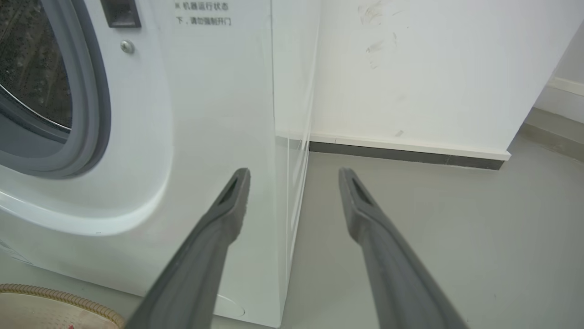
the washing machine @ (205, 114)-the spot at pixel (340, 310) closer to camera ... the washing machine @ (205, 114)
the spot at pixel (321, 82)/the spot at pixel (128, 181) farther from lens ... the spot at pixel (321, 82)
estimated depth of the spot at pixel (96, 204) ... 278 millimetres
